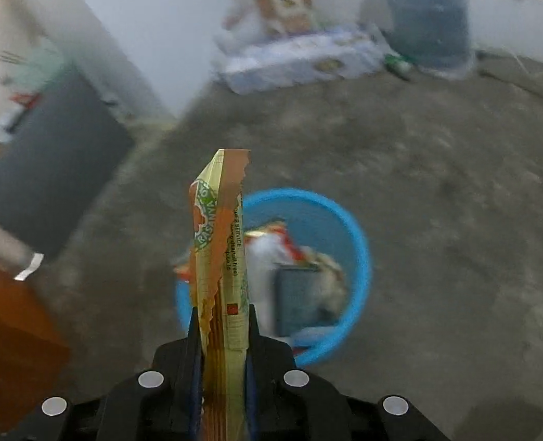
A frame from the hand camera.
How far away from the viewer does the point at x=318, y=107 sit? 861 mm.
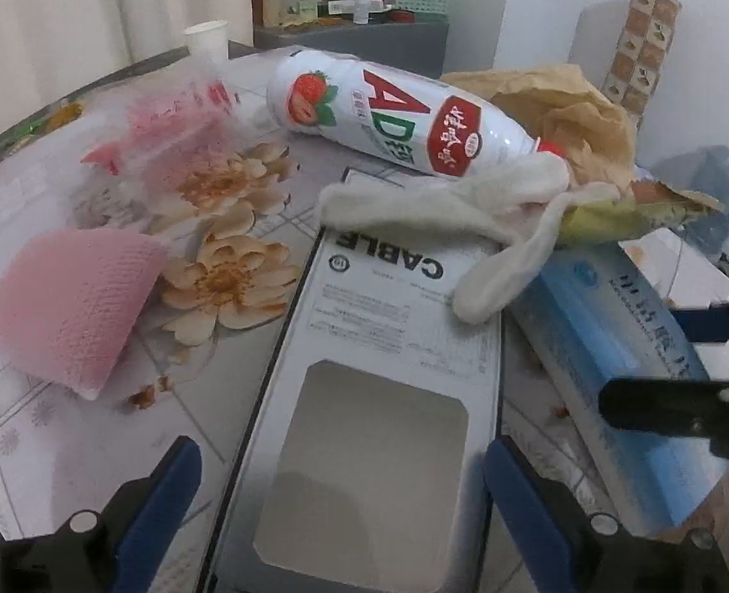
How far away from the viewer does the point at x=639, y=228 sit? 130 mm.
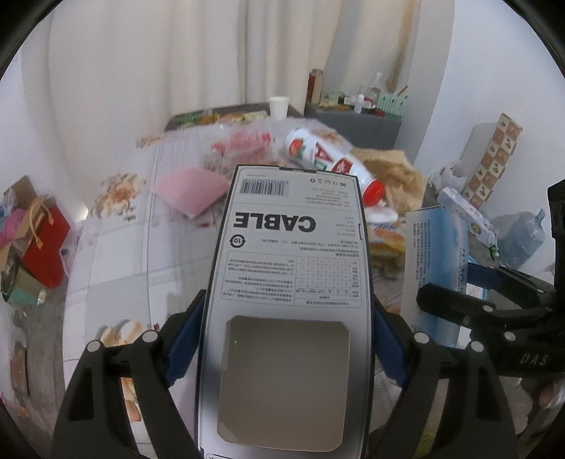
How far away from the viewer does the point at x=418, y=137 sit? 1041 mm.
